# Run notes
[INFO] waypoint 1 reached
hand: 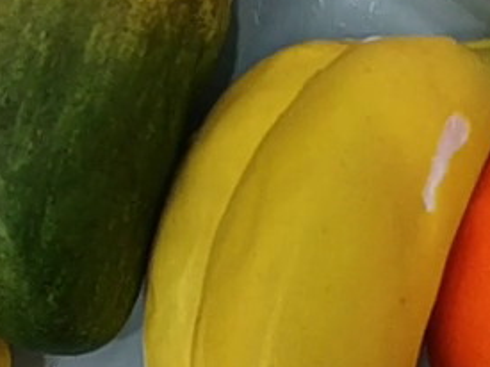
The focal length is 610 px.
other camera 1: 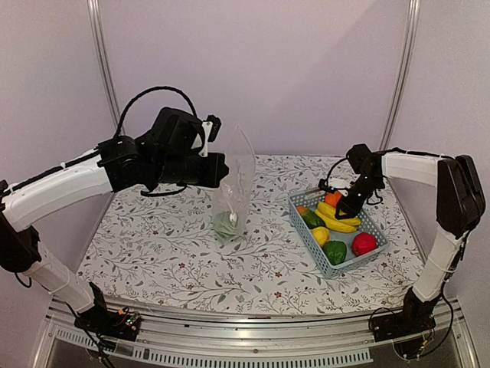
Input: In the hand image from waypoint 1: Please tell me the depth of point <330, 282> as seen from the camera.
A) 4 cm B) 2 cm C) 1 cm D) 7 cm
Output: D)
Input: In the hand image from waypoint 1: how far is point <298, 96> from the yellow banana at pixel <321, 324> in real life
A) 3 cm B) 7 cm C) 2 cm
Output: A)
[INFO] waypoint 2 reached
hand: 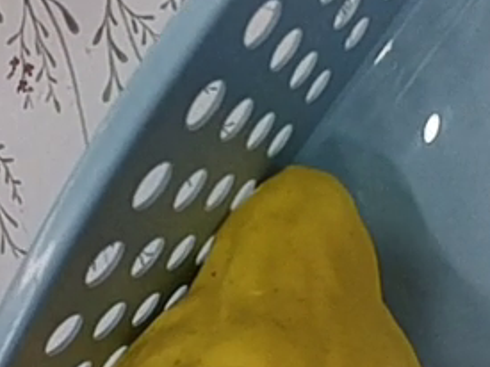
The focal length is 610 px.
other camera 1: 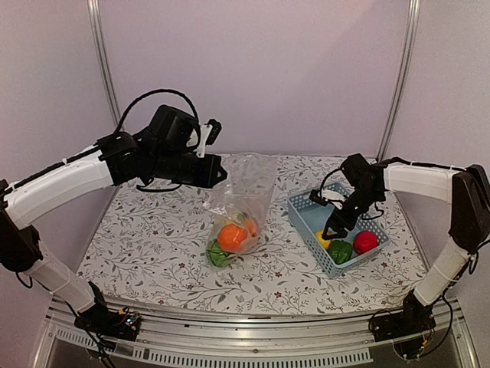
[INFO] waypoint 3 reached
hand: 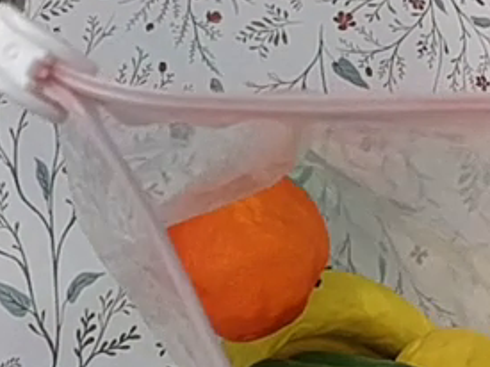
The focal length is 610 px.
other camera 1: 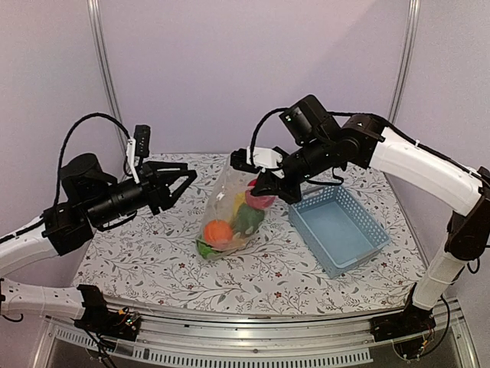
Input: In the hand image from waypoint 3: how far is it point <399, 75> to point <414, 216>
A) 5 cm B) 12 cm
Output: B)
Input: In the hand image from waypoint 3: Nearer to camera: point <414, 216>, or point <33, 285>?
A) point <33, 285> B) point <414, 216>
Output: A)
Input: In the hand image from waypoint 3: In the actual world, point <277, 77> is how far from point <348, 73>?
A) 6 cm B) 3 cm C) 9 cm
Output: A)
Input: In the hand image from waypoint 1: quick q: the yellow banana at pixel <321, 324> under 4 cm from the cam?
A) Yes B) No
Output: B)
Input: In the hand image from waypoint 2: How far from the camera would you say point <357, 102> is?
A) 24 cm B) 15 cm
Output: B)
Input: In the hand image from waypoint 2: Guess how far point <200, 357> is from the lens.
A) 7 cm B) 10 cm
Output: B)
